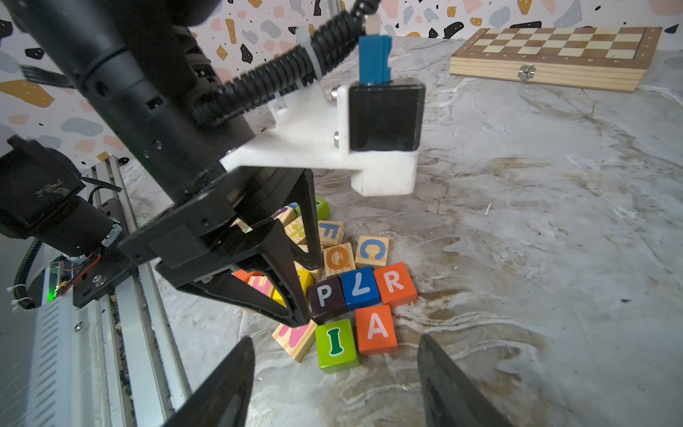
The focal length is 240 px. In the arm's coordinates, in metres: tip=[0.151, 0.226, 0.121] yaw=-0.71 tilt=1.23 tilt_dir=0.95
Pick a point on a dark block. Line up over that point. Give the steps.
Dark block: pixel (326, 295)
Spot straight below the gripper: (371, 397)
Gap right in the image ≈ -0.033 m
Gap up in the image ≈ 0.067 m
Image right, in the arm's axes = (cos(yaw), sin(yaw)) = (cos(-0.71), sin(-0.71)) = (0.758, -0.652)
Image up, in the arm's axes = (-sin(yaw), cos(yaw)) = (0.652, 0.758)
Move = gap right · image right + gap up · image up = -0.033 · (0.758, -0.652) + 0.067 · (0.652, 0.758) = (0.019, 0.072) m
Target = tip + move = (0.151, 0.226) + (0.019, 0.072) = (0.170, 0.298) m
Distance to move = √(0.019² + 0.072²) = 0.074 m
Lined up before the move (within 0.02 m)? 0.074 ≥ 0.02, so no
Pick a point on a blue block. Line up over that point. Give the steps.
Blue block: pixel (359, 285)
Spot straight below the gripper: (371, 397)
Gap right in the image ≈ -0.002 m
Gap up in the image ≈ 0.073 m
Image right, in the arm's axes = (cos(yaw), sin(yaw)) = (cos(-0.71), sin(-0.71)) = (0.758, -0.652)
Image up, in the arm's axes = (-sin(yaw), cos(yaw)) = (0.652, 0.758)
Move = gap right · image right + gap up · image up = -0.002 · (0.758, -0.652) + 0.073 · (0.652, 0.758) = (0.046, 0.057) m
Target = tip + move = (0.151, 0.226) + (0.046, 0.057) = (0.197, 0.283) m
Distance to move = √(0.046² + 0.057²) = 0.073 m
Lined up before the move (within 0.02 m)? 0.073 ≥ 0.02, so no
